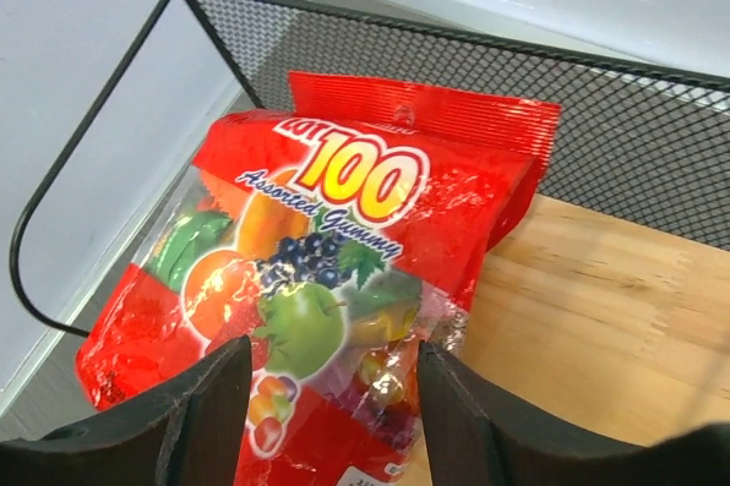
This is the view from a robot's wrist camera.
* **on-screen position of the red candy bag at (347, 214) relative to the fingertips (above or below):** above
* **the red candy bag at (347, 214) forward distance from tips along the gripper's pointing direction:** 5.1 centimeters
